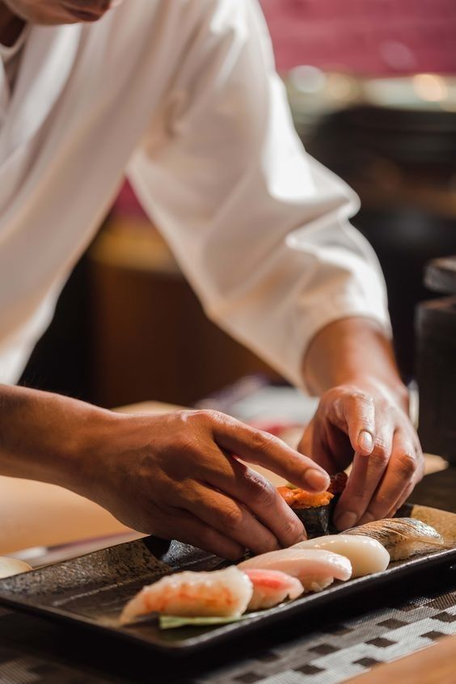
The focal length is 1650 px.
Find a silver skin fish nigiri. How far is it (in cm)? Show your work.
Pixel: (402, 536)
Opposite edges: (345, 529), (447, 544)
Span in the image = √((447 - 345)² + (544 - 529)²) = 103 px
Real span ≈ 6.5 cm
Distance from the camera = focal length × real span / span in the image = 1650 × 6.5 / 103 = 104.1 cm
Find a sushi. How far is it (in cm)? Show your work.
Pixel: (193, 596)
Opposite edges: (125, 605), (251, 586)
Span in the image = √((251 - 125)² + (605 - 586)²) = 127 px
Real span ≈ 7.1 cm
Distance from the camera = focal length × real span / span in the image = 1650 × 7.1 / 127 = 92.2 cm
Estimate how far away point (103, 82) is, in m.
1.43
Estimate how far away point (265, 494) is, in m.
1.01
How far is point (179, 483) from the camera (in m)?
1.01
